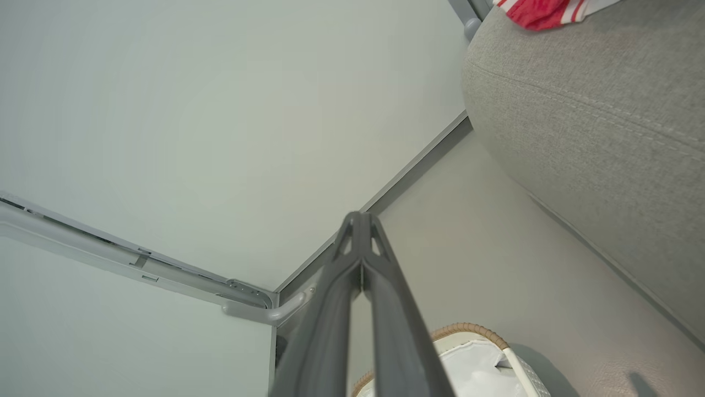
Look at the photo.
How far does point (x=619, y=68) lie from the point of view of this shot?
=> 171 mm
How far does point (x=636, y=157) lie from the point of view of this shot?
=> 164 mm
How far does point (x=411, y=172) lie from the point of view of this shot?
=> 830 mm
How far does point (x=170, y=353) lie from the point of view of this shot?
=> 590 mm
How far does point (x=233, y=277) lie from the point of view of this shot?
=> 867 mm
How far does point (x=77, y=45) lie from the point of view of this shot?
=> 459 mm
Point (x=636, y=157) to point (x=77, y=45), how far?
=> 786 mm
